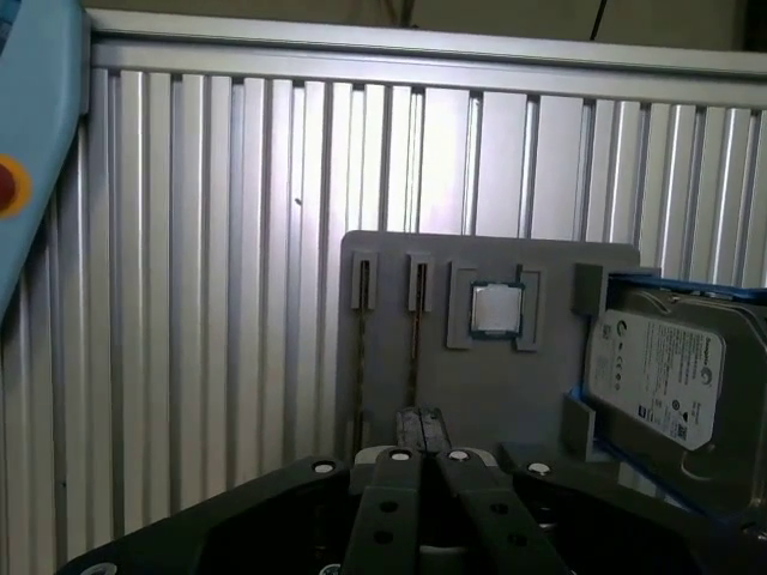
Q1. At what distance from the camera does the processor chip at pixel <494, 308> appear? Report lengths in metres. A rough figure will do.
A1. 0.31m

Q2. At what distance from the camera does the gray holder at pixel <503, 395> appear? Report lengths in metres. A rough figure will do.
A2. 0.33m

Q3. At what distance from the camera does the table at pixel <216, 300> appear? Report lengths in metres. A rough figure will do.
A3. 0.32m

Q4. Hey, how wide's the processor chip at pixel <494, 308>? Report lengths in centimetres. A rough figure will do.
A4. 3cm

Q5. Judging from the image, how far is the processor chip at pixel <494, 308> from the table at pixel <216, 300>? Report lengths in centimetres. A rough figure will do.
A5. 19cm

